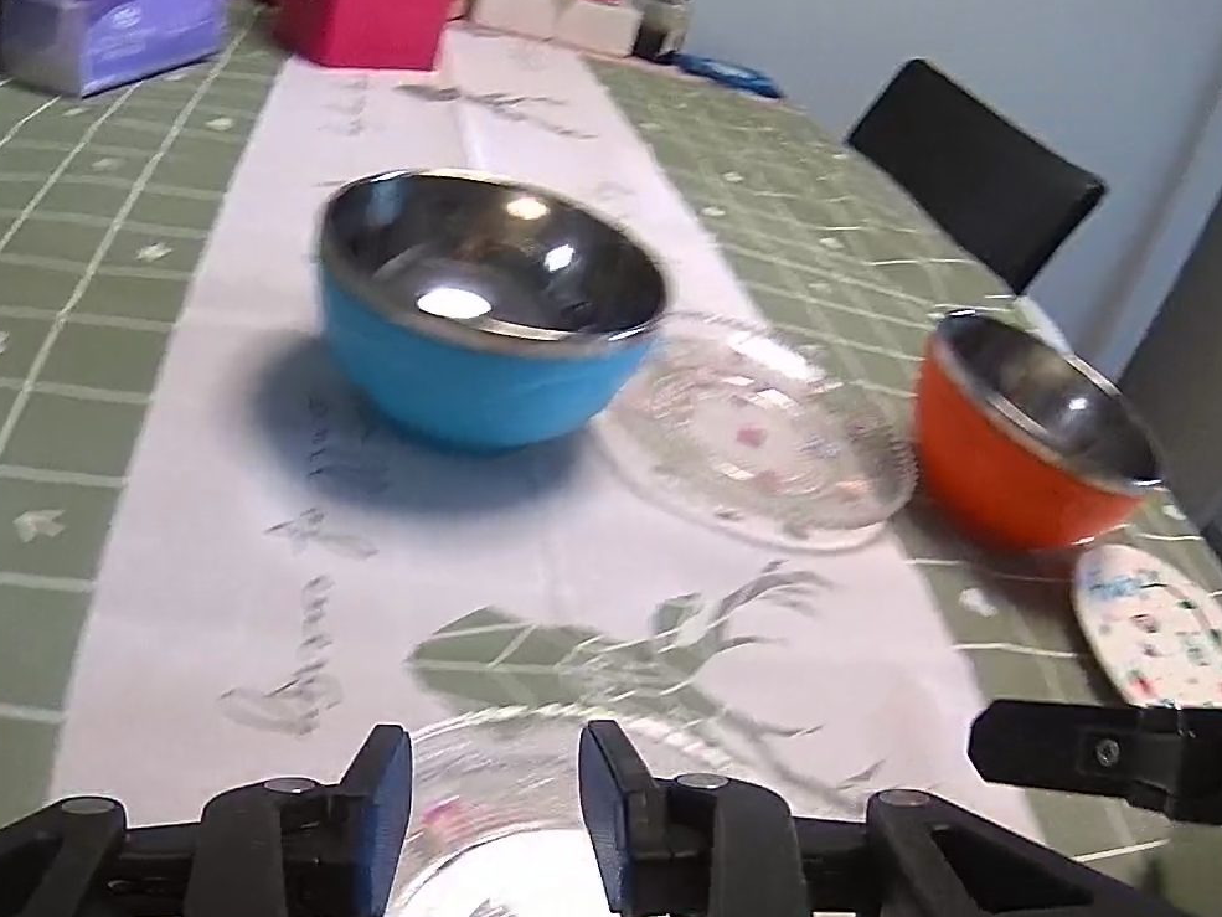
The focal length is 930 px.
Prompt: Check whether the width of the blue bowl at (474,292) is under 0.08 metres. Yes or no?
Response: no

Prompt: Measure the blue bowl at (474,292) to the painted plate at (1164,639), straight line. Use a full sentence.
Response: Measured in 3D, the distance from the blue bowl at (474,292) to the painted plate at (1164,639) is 0.354 metres.

